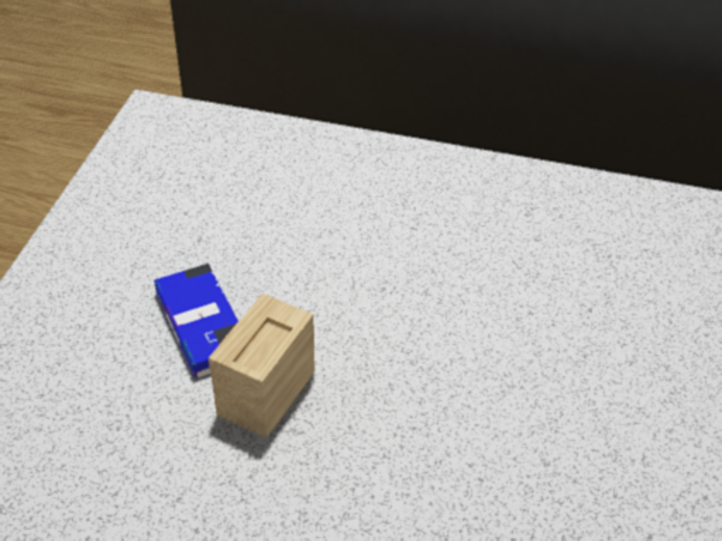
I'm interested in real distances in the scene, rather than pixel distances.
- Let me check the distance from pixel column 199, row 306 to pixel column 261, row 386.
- 0.15 m
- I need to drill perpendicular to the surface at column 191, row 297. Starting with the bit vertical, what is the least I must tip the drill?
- 0°
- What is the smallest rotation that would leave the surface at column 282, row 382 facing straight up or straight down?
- 90°
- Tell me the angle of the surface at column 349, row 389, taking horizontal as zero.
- 0°
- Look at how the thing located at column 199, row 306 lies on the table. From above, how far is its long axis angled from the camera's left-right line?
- 64°
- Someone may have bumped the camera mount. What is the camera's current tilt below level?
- 46°
